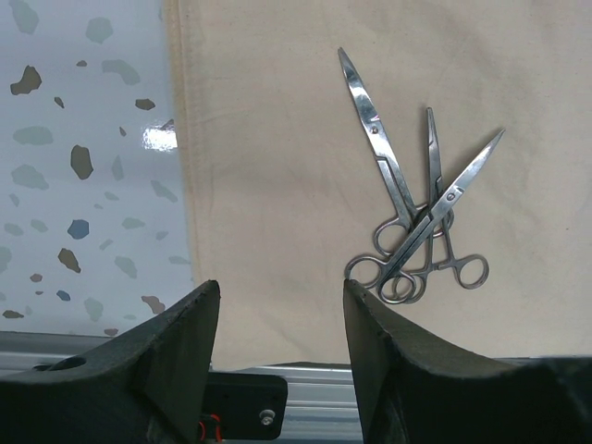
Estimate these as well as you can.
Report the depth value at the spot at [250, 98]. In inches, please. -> Approximately 7.8 inches.
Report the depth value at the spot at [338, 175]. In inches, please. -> Approximately 8.8 inches.
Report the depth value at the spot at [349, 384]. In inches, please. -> Approximately 12.0 inches.
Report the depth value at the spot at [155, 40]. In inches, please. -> Approximately 7.2 inches.
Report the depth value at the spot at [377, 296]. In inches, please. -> Approximately 10.4 inches.
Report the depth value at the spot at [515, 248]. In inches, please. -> Approximately 10.0 inches.
